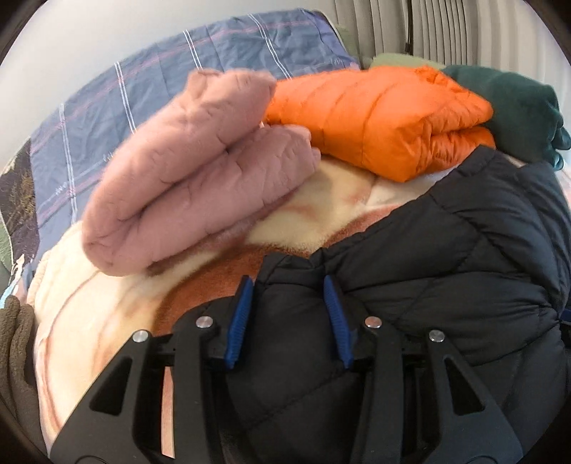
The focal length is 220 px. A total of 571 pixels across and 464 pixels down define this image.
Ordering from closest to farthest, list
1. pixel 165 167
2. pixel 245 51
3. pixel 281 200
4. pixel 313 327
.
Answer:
pixel 313 327 < pixel 165 167 < pixel 281 200 < pixel 245 51

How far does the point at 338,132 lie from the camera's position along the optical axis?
20.0cm

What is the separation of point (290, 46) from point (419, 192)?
0.923m

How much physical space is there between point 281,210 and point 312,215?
28 mm

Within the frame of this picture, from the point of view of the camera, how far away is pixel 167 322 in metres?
0.133

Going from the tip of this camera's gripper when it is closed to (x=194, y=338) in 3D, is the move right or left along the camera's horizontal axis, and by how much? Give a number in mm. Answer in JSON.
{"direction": "left", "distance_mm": 31}

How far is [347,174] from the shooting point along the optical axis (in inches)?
7.99

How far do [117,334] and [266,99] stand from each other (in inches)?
9.01

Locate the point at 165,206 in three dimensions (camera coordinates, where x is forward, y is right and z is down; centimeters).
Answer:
(16.0, -9.8, -1.8)

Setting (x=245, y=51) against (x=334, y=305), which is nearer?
(x=334, y=305)

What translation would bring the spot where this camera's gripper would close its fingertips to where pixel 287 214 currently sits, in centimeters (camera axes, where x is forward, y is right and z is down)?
(5.0, 0.2, -4.5)

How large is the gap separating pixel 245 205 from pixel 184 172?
2.21 inches

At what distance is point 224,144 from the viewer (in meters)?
0.157

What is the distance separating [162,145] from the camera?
12.7cm

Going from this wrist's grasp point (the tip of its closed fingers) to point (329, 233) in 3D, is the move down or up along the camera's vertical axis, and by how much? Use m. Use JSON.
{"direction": "up", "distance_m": 0.030}

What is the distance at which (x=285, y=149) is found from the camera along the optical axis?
0.181m

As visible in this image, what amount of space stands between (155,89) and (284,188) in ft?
2.581

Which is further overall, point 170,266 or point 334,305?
point 170,266

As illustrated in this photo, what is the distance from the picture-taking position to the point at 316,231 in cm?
16.4

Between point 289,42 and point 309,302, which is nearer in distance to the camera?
point 309,302

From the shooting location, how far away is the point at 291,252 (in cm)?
15.5

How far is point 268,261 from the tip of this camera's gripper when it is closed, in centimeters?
1.8

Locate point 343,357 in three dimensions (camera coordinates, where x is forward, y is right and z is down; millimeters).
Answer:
(65, 20, 45)

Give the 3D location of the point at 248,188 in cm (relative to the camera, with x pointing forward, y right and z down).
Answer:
(17.5, -3.0, -3.1)

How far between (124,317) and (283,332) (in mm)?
149

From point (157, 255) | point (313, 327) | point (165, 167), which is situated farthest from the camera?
point (157, 255)

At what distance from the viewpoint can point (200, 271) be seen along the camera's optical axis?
159 millimetres
